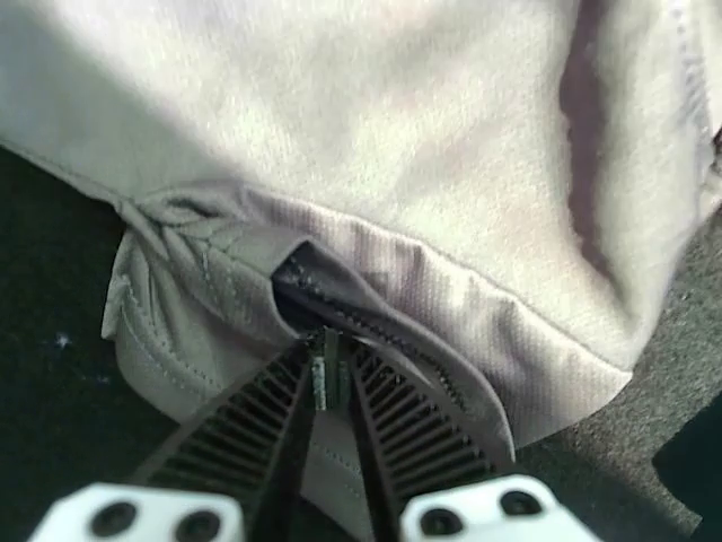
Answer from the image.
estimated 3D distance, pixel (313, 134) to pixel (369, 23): 3.2 cm
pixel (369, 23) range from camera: 13.3 cm
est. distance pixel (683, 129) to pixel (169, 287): 14.2 cm
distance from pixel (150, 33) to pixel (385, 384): 10.5 cm
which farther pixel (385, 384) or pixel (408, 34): pixel (408, 34)
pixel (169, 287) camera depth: 14.4 cm
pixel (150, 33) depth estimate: 13.2 cm
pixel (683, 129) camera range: 13.0 cm
